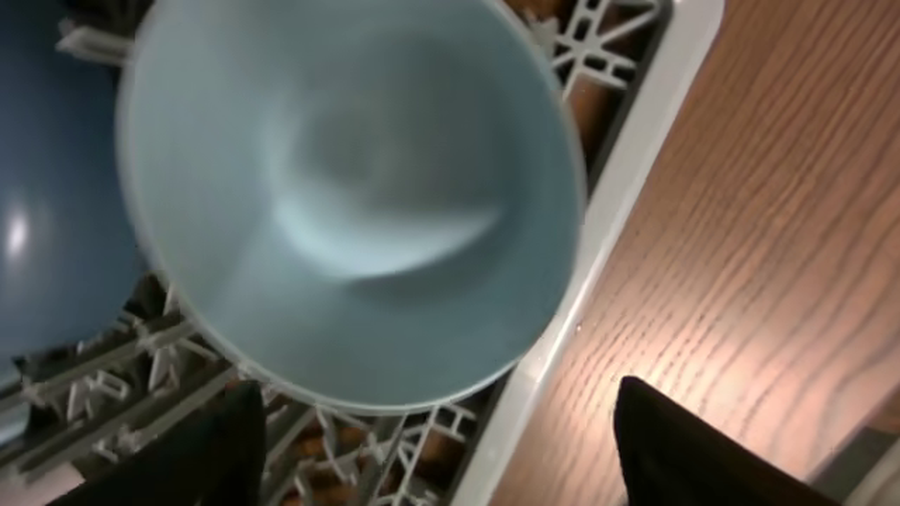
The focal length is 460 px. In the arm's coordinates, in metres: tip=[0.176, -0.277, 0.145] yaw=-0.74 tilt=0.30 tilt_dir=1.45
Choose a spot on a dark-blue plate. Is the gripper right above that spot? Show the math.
Dark-blue plate: at (42, 239)
Where the gripper would land: (498, 266)
Error right in the image ≈ -0.172 m
Error up in the image ≈ 0.023 m
Image right, in the arm's axes = (cos(yaw), sin(yaw)) = (cos(-0.74), sin(-0.74)) = (0.738, -0.674)
Image up, in the arm's axes = (-sin(yaw), cos(yaw)) = (0.674, 0.738)
Move = error right × image right + error up × image up = -0.172 × (0.738, -0.674) + 0.023 × (0.674, 0.738) = (-0.111, 0.133) m
New position = tip + move = (0.176, -0.277) + (-0.111, 0.133) = (0.065, -0.144) m
Distance to move = √((-0.111)² + 0.133²) = 0.173 m
Lined up (within 0.02 m)? 0.173 ≥ 0.02, so no
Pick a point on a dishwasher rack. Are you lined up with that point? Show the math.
Dishwasher rack: at (620, 193)
Where the gripper would land: (498, 266)
Error right in the image ≈ 0.054 m
Error up in the image ≈ 0.041 m
Image right, in the arm's axes = (cos(yaw), sin(yaw)) = (cos(-0.74), sin(-0.74)) = (0.738, -0.674)
Image up, in the arm's axes = (-sin(yaw), cos(yaw)) = (0.674, 0.738)
Move = error right × image right + error up × image up = 0.054 × (0.738, -0.674) + 0.041 × (0.674, 0.738) = (0.067, -0.006) m
New position = tip + move = (0.176, -0.277) + (0.067, -0.006) = (0.243, -0.283) m
Distance to move = √(0.067² + (-0.006)²) = 0.067 m
Lined up (within 0.02 m)? 0.067 ≥ 0.02, so no
